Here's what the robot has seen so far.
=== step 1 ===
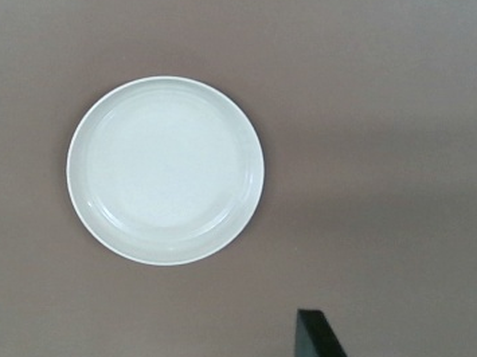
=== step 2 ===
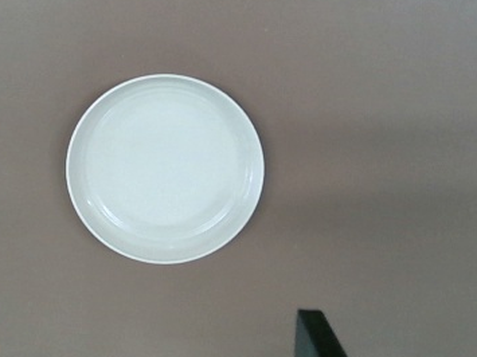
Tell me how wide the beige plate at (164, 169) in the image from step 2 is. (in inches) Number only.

7.9

